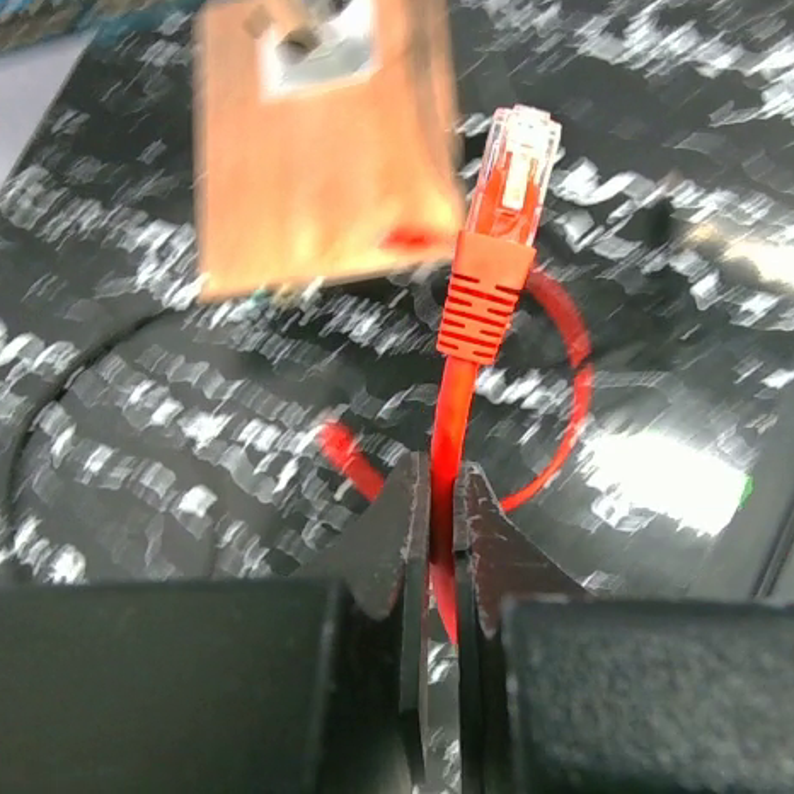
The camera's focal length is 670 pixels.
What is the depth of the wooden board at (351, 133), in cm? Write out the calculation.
Physical size: about 23.0 cm
Opposite edges: (196, 145), (454, 126)
Size in pixels = sqrt((454 - 196)^2 + (145 - 126)^2) = 259 px
Distance = focal length * physical size / size in pixels = 670 * 23.0 / 259 = 59.5 cm
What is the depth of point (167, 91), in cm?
61.2
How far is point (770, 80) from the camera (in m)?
0.509
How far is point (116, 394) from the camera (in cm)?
56.0
